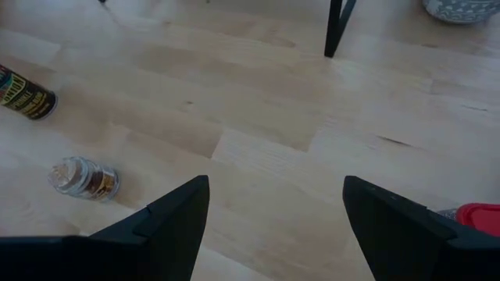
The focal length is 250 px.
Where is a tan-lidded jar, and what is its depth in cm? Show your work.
Location: (83, 179)
Opposite edges: (78, 197), (90, 161)
Size in pixels = sqrt((90 - 78)**2 + (197 - 161)**2) = 38 px
Real size ~ 3.9 cm
Distance from the camera = focal length * real size / size in pixels = 250 * 3.9 / 38 = 25.7 cm
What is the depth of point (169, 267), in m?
0.068
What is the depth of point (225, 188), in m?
0.278
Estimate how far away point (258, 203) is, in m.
0.267
